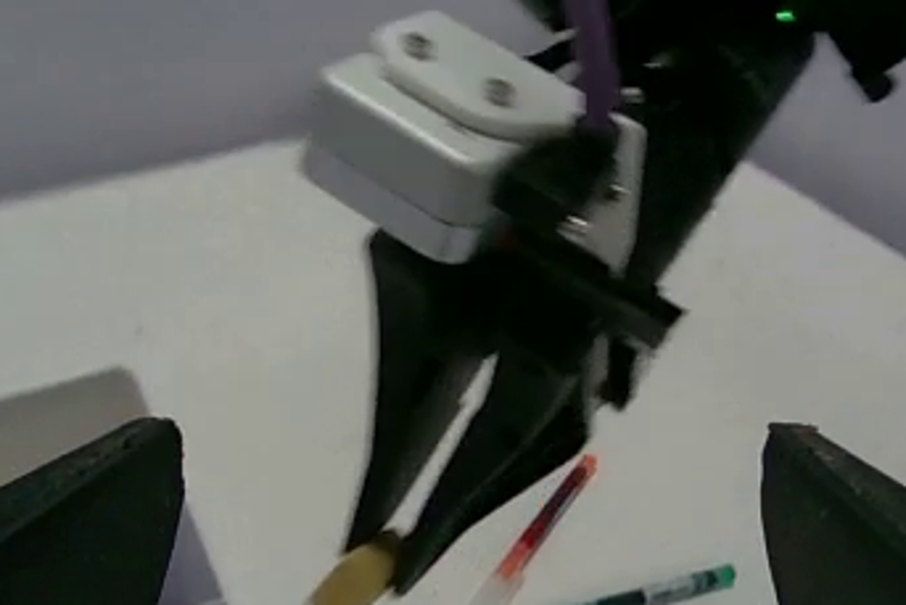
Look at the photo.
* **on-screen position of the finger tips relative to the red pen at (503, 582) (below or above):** above
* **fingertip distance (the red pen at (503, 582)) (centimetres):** 40.7
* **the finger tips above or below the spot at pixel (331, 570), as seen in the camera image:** above
